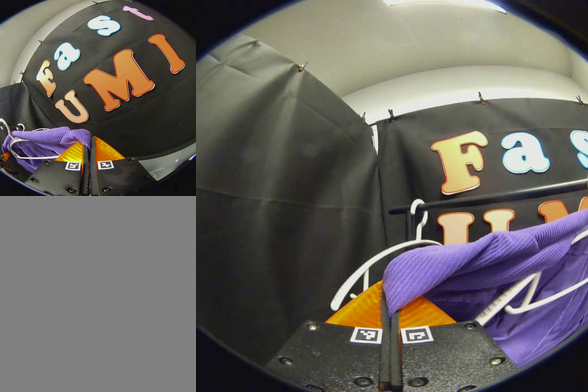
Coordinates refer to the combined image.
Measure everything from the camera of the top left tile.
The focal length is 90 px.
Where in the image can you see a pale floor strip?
[174, 160]

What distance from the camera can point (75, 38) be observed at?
1.744 feet

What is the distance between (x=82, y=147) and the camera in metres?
0.102

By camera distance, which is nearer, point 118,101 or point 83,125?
point 118,101

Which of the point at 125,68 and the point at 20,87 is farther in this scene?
the point at 20,87

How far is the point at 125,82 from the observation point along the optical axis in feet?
1.734

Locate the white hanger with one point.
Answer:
(8, 130)

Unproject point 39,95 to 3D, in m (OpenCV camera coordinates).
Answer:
(-0.677, -0.039, 0.852)

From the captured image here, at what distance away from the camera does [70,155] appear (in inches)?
3.14

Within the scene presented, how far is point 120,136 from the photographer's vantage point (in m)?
0.703

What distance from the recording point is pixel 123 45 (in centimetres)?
44.8

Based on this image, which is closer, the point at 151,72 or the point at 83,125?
the point at 151,72

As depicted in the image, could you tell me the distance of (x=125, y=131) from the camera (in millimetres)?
664

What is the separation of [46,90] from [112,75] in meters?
0.676

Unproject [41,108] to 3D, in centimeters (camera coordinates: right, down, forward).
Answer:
(-69.6, 15.1, 91.6)

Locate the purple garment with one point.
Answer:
(48, 137)

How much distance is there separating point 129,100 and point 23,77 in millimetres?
1358

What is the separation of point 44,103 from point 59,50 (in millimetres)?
666

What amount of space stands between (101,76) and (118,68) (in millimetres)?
130

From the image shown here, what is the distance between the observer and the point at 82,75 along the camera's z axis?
0.608 metres
